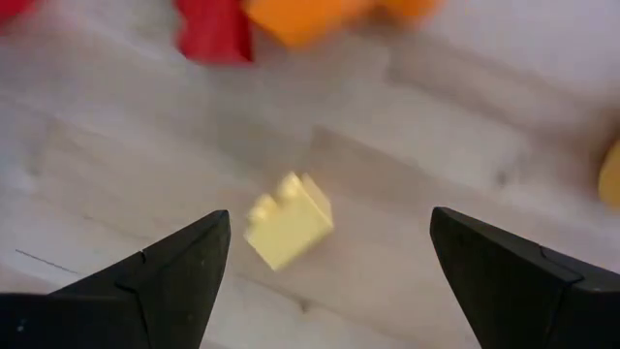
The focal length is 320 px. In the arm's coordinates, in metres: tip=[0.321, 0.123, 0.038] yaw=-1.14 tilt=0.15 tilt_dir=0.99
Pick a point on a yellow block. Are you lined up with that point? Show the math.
Yellow block: at (292, 222)
Spot straight below the gripper: (338, 187)
Gap right in the image ≈ -0.018 m
Gap up in the image ≈ -0.006 m
Image right, in the arm's axes = (cos(yaw), sin(yaw)) = (cos(-1.14), sin(-1.14)) = (0.418, -0.909)
Image up, in the arm's axes = (-sin(yaw), cos(yaw)) = (0.909, 0.418)
Move = gap right * image right + gap up * image up = -0.018 * (0.418, -0.909) + (-0.006) * (0.909, 0.418) = (-0.013, 0.014) m
Target = tip + move = (0.321, 0.123) + (-0.013, 0.014) = (0.308, 0.137) m
Distance to move = sqrt((-0.013)^2 + 0.014^2) = 0.019 m
Lined up (within 0.02 m)? 0.019 < 0.02, so yes
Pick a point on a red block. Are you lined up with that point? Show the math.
Red block: at (214, 37)
Spot straight below the gripper: (338, 187)
Gap right in the image ≈ -0.046 m
Gap up in the image ≈ 0.064 m
Image right, in the arm's axes = (cos(yaw), sin(yaw)) = (cos(-1.14), sin(-1.14)) = (0.418, -0.909)
Image up, in the arm's axes = (-sin(yaw), cos(yaw)) = (0.909, 0.418)
Move = gap right * image right + gap up * image up = -0.046 * (0.418, -0.909) + 0.064 * (0.909, 0.418) = (0.039, 0.069) m
Target = tip + move = (0.321, 0.123) + (0.039, 0.069) = (0.360, 0.192) m
Distance to move = sqrt(0.039^2 + 0.069^2) = 0.079 m
Lined up (within 0.02 m)? 0.079 >= 0.02, so no
